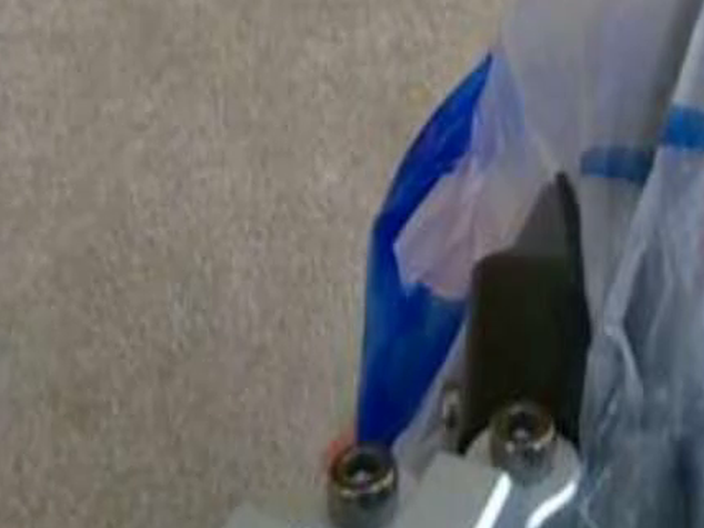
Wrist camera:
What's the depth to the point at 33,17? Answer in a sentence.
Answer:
Measured from the camera, the point at 33,17 is 18.1 inches away.
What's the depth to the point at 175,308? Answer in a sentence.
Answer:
Measured from the camera, the point at 175,308 is 17.8 inches away.
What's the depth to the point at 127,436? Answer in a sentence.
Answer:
Measured from the camera, the point at 127,436 is 17.1 inches away.
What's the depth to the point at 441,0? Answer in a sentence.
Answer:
Measured from the camera, the point at 441,0 is 21.7 inches away.
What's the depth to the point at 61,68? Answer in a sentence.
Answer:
Measured from the camera, the point at 61,68 is 18.1 inches away.
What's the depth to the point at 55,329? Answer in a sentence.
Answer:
Measured from the camera, the point at 55,329 is 17.0 inches away.
